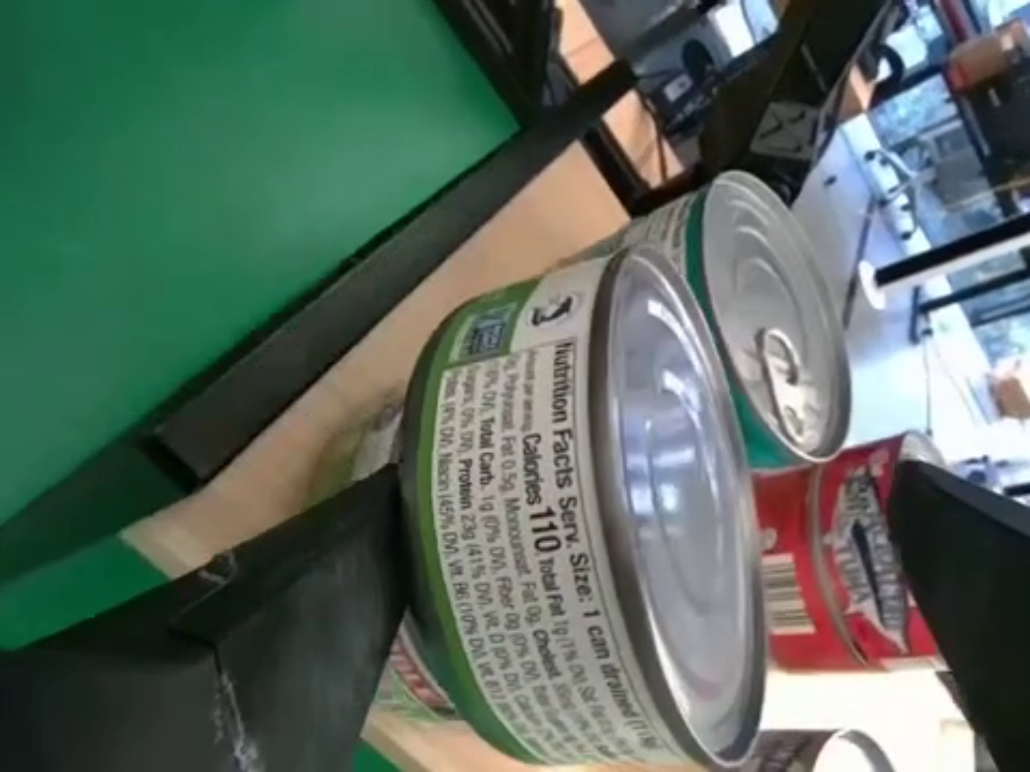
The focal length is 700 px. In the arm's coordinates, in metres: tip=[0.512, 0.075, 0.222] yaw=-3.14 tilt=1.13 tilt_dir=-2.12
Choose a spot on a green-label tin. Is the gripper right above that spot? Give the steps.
Green-label tin: pixel (565, 535)
Spot straight below the gripper: (674, 500)
Gap right in the image ≈ -0.022 m
Gap up in the image ≈ -0.011 m
Image right, in the arm's axes = (cos(yaw), sin(yaw)) = (cos(-3.14), sin(-3.14)) = (-1.000, -0.002)
Image up, in the arm's axes = (-sin(yaw), cos(yaw)) = (0.002, -1.000)
Move = gap right · image right + gap up · image up = -0.022 · (-1.000, -0.002) + (-0.011) · (0.002, -1.000) = (0.022, 0.011) m
Goal = tip + move = (0.512, 0.075) + (0.022, 0.011) = (0.534, 0.086) m
Distance to move = √(0.022² + 0.011²) = 0.025 m
Lined up (within 0.02 m)? 0.025 ≥ 0.02, so no
